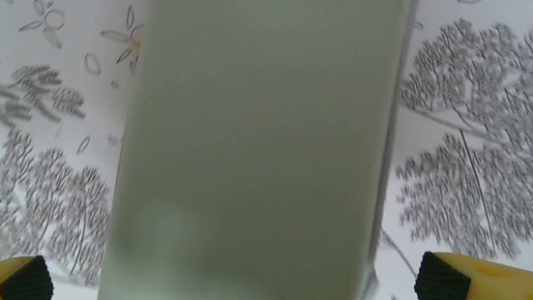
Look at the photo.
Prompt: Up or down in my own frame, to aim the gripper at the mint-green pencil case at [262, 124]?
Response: Up.

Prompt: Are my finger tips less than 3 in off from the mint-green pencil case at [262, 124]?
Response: Yes.

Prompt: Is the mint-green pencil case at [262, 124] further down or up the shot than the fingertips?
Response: Up.

